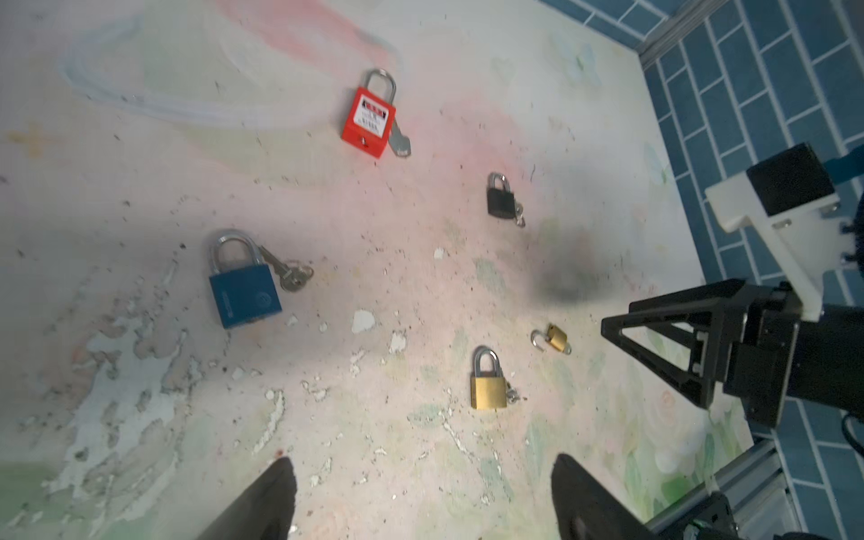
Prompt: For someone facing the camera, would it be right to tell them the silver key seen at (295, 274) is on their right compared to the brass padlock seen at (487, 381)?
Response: yes

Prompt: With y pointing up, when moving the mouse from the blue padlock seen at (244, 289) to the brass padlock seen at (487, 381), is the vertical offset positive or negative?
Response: negative

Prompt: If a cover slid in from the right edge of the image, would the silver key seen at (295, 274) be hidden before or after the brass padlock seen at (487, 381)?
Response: after

